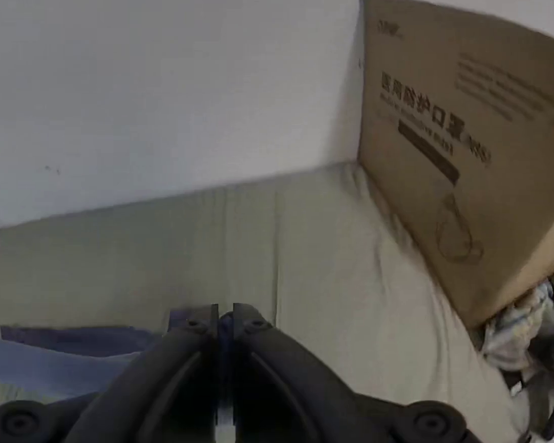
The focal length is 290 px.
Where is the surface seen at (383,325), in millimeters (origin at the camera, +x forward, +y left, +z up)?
(489, -197, -190)

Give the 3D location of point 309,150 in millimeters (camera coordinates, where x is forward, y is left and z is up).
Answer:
(819, -98, 203)

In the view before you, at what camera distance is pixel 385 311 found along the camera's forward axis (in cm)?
50.9

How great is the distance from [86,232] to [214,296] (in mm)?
447

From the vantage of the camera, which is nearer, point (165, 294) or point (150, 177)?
point (165, 294)

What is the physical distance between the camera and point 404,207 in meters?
0.661

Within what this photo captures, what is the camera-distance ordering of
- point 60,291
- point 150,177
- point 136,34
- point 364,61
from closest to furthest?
point 136,34 < point 60,291 < point 364,61 < point 150,177

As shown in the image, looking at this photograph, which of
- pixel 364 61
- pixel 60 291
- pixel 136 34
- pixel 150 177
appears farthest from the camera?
pixel 150 177

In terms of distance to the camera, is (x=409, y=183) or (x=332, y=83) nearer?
(x=409, y=183)

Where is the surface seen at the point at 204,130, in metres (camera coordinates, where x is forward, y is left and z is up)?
(0.700, 0.184, 0.235)

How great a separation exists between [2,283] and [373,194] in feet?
3.485

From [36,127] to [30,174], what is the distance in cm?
16.8

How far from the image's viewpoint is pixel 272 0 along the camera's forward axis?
51.8 cm

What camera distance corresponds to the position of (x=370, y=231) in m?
0.659

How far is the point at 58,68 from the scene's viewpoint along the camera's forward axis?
47.6cm

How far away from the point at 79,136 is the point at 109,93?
0.510 feet

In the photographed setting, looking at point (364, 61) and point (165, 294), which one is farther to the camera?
point (364, 61)

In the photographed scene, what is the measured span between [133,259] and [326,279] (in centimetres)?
43.8

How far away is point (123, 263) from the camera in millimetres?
605

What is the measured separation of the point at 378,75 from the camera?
628 millimetres

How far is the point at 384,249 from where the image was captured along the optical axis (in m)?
0.616

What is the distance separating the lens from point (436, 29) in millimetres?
388

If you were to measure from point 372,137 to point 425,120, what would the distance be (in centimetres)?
24.8
